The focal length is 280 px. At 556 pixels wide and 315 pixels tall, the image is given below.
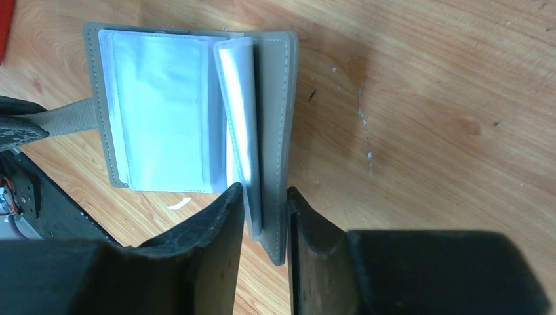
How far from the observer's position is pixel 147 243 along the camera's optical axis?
0.248 feet

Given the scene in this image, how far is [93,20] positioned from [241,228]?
202mm

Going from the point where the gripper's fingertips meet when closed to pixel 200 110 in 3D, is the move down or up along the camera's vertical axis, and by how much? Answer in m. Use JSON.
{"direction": "up", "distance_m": 0.044}

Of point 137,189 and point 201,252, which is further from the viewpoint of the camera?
point 137,189

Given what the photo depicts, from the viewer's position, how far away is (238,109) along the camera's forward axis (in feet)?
0.39

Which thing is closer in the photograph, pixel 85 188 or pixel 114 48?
pixel 114 48

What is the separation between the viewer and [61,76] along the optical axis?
0.853 ft

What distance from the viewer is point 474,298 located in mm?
30

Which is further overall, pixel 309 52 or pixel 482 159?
pixel 309 52

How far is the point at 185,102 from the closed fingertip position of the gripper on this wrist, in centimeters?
6.6

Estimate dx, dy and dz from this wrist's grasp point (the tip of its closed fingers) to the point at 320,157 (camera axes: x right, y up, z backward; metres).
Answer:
(0.031, 0.017, -0.005)

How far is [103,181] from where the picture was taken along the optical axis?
0.28 m

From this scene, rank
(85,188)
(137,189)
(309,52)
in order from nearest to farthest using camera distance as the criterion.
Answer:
(309,52), (137,189), (85,188)

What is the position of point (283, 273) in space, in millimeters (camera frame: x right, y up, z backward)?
(6, -82, -195)

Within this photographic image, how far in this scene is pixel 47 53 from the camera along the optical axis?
260mm

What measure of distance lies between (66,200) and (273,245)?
321mm

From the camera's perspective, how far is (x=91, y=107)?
0.16 meters

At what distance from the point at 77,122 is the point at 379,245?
0.18 meters

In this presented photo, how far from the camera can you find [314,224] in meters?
0.09

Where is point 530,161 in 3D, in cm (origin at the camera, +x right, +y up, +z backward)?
(10.1, -0.2, -11.0)

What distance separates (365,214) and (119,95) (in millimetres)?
155

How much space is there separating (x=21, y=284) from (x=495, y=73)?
0.14 metres

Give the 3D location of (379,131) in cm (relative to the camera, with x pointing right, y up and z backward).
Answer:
(5.0, 1.2, -13.5)

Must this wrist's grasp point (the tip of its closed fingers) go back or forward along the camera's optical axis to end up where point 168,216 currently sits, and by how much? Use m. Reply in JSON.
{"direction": "forward", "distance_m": 0.093}

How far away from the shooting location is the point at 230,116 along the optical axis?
12.5 centimetres

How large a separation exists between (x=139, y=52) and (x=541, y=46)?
17.6 centimetres

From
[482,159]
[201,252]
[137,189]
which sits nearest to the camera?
[201,252]
